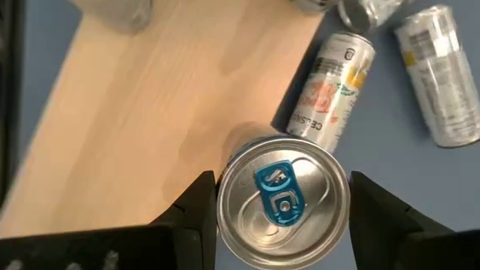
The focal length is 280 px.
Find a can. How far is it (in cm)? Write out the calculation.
Pixel: (432, 51)
Edges: (420, 12), (462, 144)
Apparent size = sqrt((462 - 420)**2 + (144 - 12)**2) = 139 px
Real size ~ 15.4 cm
Distance = focal length * real size / apparent size = 280 * 15.4 / 139 = 31.0 cm
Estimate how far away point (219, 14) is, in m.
0.257
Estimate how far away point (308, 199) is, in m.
0.104
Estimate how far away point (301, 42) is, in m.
0.273
